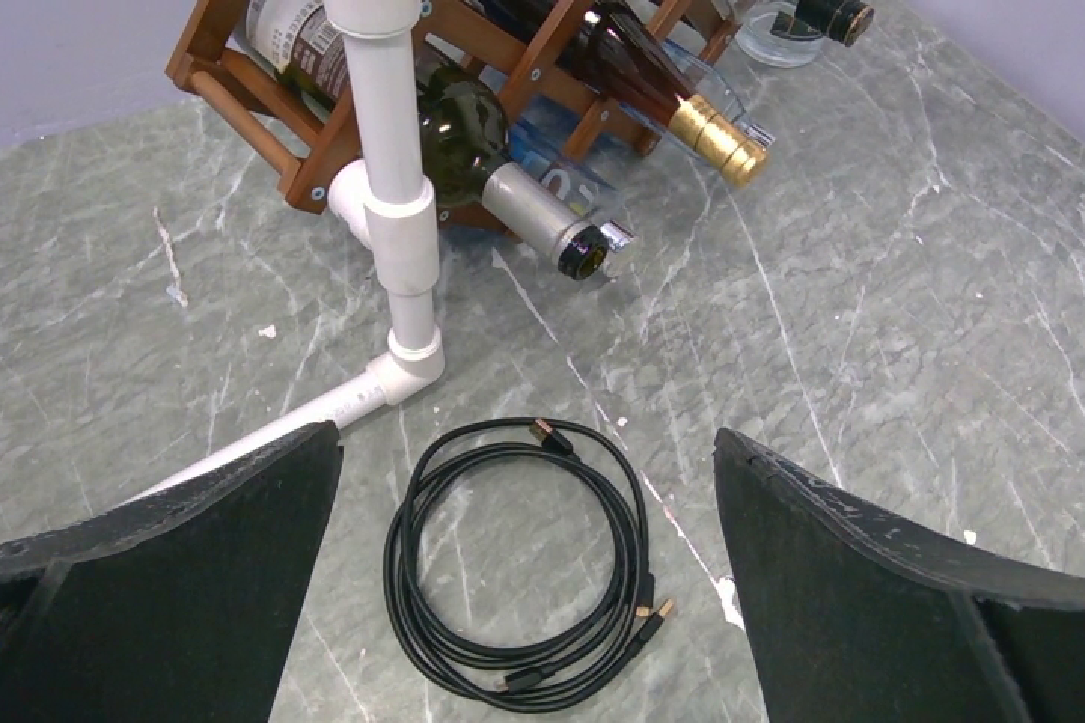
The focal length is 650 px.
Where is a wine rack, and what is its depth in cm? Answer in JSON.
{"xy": [213, 71], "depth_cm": 36.3}
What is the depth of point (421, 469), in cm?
40.8
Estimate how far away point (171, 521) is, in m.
0.087
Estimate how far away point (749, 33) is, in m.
0.670
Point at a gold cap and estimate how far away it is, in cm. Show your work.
Position in the image: (701, 128)
Opposite edges: (678, 110), (757, 172)
Apparent size = sqrt((757 - 678)**2 + (172 - 110)**2) = 100 px
Actual size ~ 6.5 cm
Depth = focal length * actual size / apparent size = 650 * 6.5 / 100 = 42.2 cm
